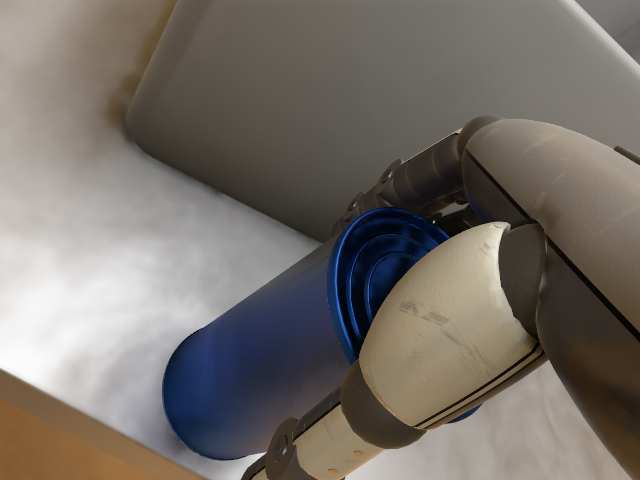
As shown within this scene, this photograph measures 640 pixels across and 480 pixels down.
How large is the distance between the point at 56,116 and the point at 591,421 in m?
0.252

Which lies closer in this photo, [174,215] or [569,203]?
[569,203]

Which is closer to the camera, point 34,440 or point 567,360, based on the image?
point 567,360

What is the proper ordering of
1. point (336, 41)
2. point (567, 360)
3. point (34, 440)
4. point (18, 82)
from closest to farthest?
point (567, 360), point (336, 41), point (18, 82), point (34, 440)

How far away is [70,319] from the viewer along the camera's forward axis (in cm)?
20.4

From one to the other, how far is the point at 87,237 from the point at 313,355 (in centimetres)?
14.4

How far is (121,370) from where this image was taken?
0.680ft

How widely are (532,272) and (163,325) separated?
188 mm

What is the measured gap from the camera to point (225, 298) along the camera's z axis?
0.817 ft

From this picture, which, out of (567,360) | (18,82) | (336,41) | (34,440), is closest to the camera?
(567,360)

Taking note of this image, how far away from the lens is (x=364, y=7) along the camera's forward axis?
0.559 ft

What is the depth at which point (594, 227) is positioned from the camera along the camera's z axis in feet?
0.214

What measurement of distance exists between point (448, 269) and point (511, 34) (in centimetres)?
12.9

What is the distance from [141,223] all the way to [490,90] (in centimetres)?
16.9

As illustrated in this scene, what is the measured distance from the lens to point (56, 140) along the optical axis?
0.232 meters

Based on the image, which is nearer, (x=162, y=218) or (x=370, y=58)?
(x=370, y=58)

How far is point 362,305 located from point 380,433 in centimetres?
4.2

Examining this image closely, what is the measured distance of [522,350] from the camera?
0.074 m

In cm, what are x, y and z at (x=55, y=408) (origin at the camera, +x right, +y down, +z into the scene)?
(-10.7, 6.8, 19.9)

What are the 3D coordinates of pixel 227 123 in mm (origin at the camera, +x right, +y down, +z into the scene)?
(-43, -54, 225)

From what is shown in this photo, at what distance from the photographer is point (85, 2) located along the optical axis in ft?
0.900

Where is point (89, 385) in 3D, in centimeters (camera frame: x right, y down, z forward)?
(-9.3, 5.9, 19.8)

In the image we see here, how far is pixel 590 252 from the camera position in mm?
63
